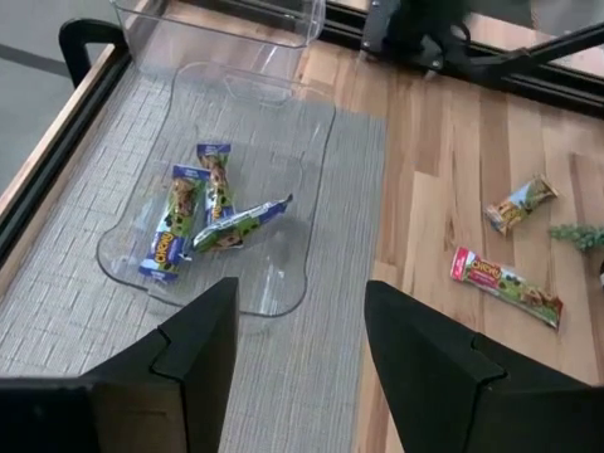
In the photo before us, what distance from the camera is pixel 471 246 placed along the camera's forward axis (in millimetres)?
513

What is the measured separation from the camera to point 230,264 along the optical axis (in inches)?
17.20

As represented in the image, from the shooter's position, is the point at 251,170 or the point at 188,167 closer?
the point at 188,167

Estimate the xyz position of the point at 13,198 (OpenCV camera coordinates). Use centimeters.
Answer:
(-30.6, -3.0, 40.7)

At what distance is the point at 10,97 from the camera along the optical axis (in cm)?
146.7

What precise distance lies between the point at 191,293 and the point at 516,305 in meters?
0.36

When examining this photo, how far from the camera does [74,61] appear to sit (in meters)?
0.54

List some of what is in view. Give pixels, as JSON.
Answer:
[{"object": "clear tray", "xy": [282, 272]}]

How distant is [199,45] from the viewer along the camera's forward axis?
19.26 inches

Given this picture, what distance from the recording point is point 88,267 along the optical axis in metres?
0.40

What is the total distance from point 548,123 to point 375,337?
27.13 inches

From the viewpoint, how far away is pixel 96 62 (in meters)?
0.52

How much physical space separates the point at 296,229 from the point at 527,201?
30.8 cm

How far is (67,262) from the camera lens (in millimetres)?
401

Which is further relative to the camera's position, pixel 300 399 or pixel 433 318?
pixel 300 399

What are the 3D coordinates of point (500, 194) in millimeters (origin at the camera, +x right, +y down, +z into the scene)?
(264, -43, 564)

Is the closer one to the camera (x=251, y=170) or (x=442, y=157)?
(x=251, y=170)

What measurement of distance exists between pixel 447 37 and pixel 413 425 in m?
0.69
